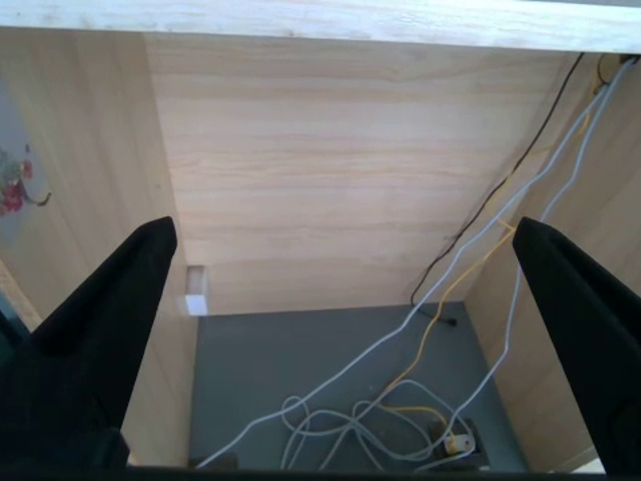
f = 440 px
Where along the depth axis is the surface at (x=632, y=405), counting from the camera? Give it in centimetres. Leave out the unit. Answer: 8.6
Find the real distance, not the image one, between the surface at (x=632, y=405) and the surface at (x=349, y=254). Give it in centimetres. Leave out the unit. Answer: 95.8
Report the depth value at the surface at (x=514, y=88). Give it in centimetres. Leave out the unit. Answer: 80.1
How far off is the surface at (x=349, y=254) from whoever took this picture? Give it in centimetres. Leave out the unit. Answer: 104.4
